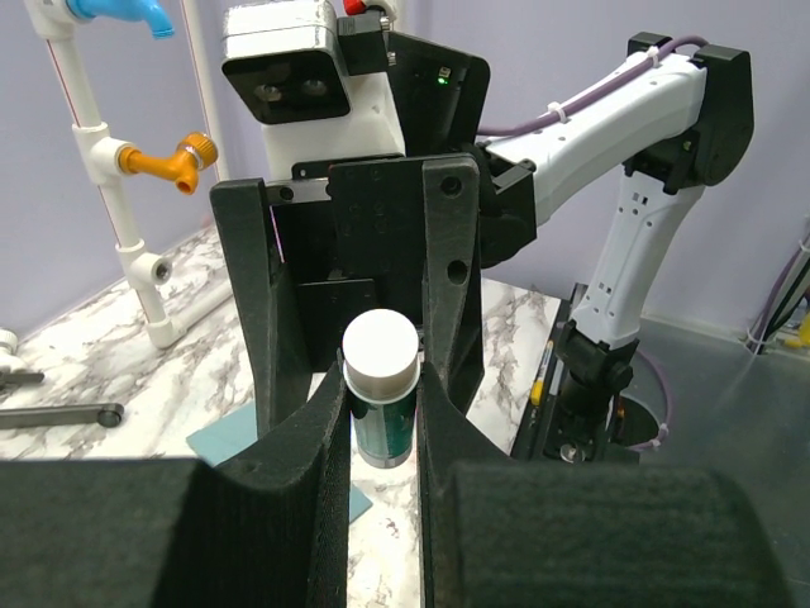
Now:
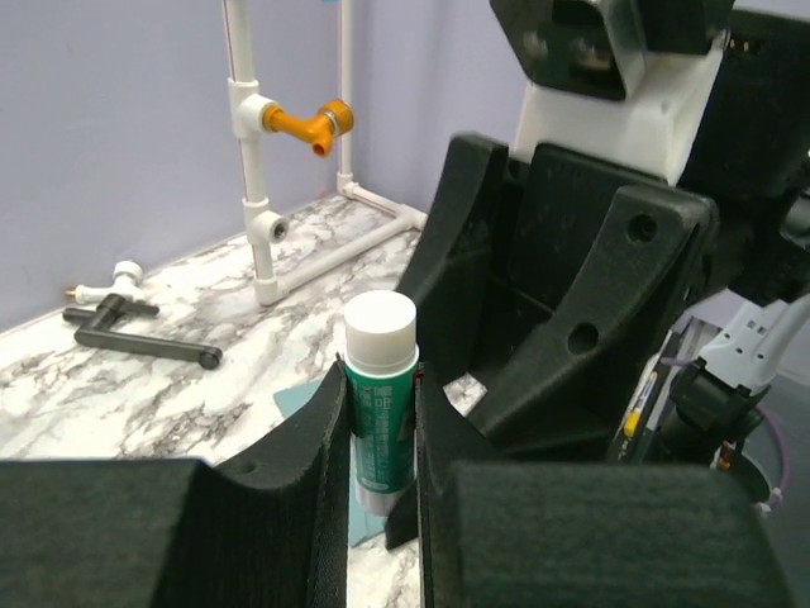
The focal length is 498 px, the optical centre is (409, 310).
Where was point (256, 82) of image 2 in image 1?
[104, 125]
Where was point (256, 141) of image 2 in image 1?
[117, 184]
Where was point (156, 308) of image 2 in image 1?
[40, 374]
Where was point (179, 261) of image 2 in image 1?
[58, 319]
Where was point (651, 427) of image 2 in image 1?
[553, 392]
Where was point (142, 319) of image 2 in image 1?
[25, 389]
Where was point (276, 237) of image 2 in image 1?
[160, 278]
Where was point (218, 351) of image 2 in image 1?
[118, 406]
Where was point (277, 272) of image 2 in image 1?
[171, 312]
